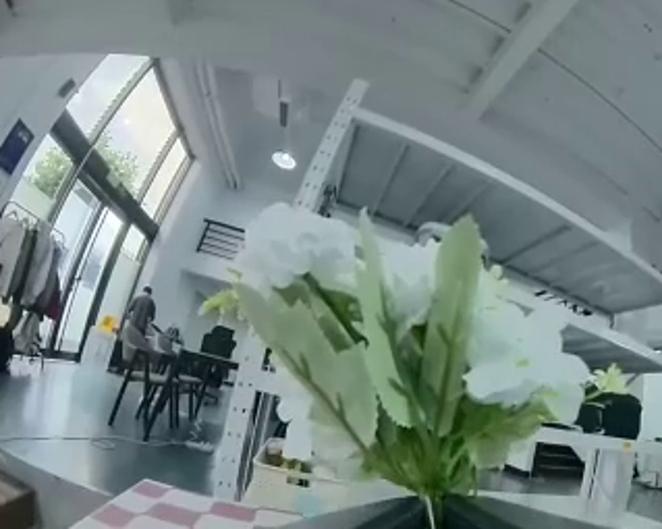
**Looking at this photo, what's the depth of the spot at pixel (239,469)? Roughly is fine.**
Estimated at 66 centimetres.

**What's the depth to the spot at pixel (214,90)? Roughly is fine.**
The depth is 498 centimetres.

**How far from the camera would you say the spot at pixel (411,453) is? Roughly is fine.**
Close to 9 centimetres.

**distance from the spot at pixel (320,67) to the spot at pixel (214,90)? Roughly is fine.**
The distance is about 393 centimetres.

